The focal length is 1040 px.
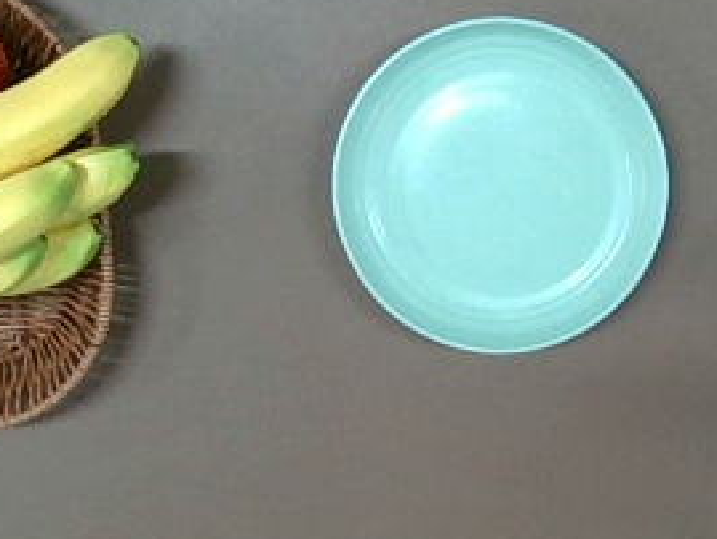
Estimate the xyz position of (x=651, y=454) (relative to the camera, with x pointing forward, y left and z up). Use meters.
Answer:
(0.643, -0.187, -0.118)

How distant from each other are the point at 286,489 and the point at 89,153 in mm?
248

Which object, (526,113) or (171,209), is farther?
(171,209)

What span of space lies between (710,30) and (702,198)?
100 millimetres

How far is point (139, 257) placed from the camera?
0.674 metres

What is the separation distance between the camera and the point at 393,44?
626 mm

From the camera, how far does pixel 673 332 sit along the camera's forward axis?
0.628m

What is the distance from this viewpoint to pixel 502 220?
629 mm

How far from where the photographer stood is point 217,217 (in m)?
0.662

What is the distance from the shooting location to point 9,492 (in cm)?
71.7

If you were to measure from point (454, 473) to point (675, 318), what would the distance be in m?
0.173

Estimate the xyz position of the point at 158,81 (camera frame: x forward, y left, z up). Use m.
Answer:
(0.652, 0.121, 0.115)

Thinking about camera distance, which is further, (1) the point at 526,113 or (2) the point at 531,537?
(2) the point at 531,537

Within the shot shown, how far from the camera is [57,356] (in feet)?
2.210

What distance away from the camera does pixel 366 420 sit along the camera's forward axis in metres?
0.669

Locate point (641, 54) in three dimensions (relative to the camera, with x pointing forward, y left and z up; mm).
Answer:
(604, -169, 129)

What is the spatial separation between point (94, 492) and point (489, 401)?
0.884ft

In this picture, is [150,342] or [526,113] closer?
[526,113]

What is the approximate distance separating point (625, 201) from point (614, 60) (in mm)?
85

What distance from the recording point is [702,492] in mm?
642

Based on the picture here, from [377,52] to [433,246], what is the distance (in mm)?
123
